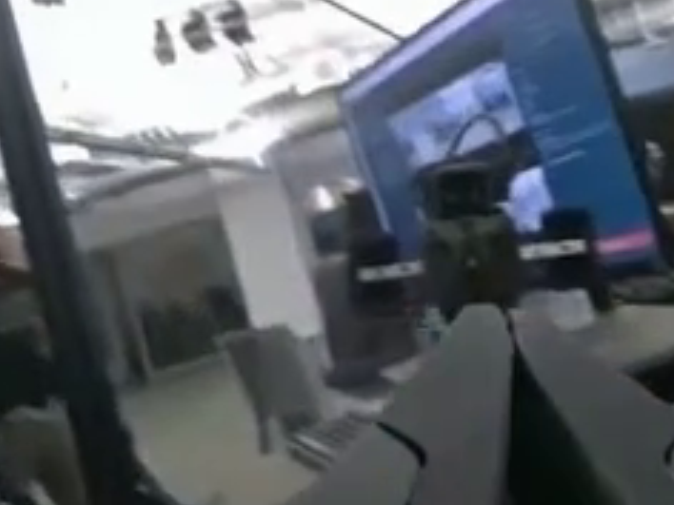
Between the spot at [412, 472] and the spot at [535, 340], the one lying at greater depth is the spot at [535, 340].
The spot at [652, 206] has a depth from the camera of 1070 mm.
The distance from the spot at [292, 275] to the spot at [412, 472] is 4687 mm.
